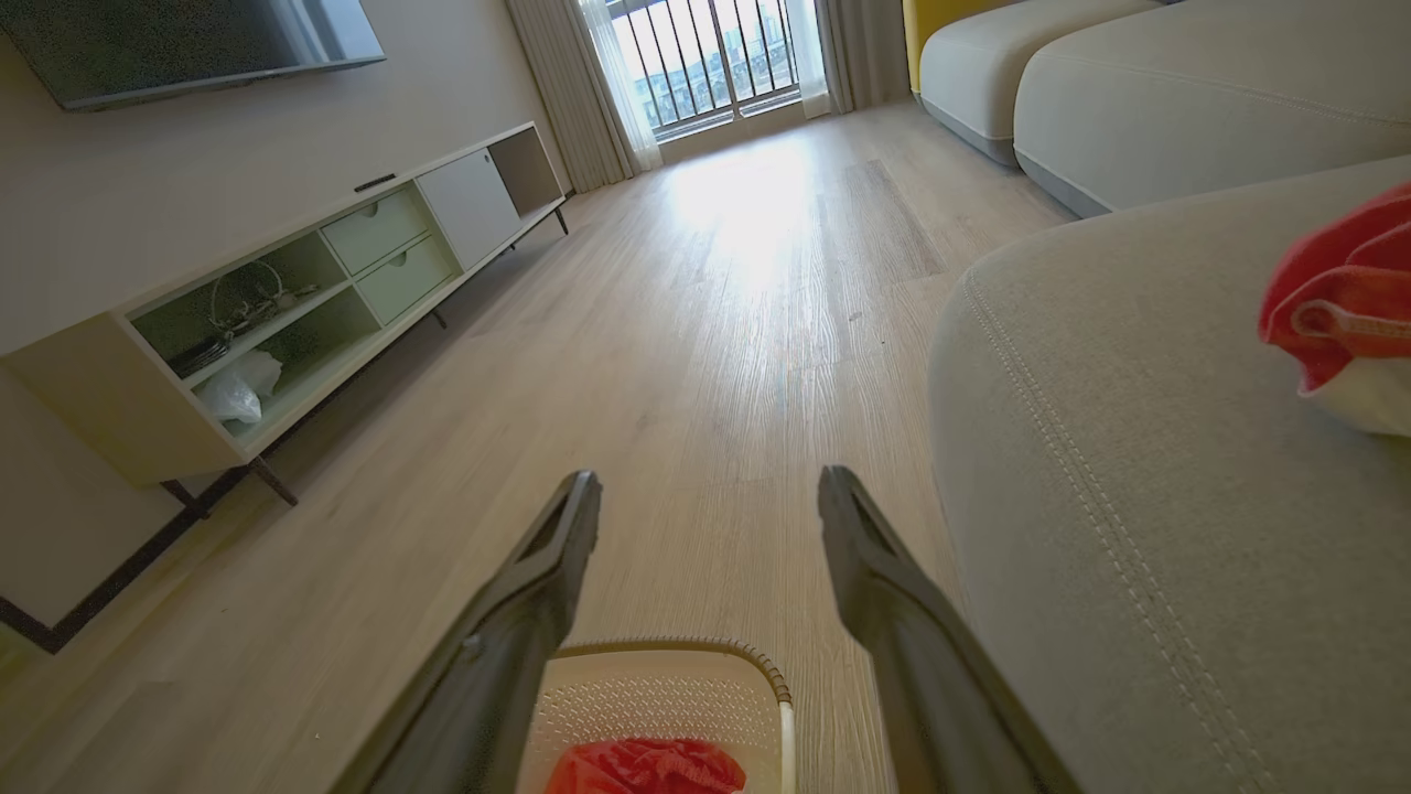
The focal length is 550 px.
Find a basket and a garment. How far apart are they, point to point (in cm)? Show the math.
Basket: pixel (678, 687), depth ≈ 44.4 cm
Garment: pixel (634, 764), depth ≈ 47.4 cm
Gap across the image ≈ 9.3 cm
Depth gap = 47.4 − 44.4 = 3.0 cm
Straight-line distance = √(gap across the image² + depth gap²) = √(9.3² + 3.0²) = 9.8 cm
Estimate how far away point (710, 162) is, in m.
2.961
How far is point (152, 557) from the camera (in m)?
1.215
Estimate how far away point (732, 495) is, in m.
0.811
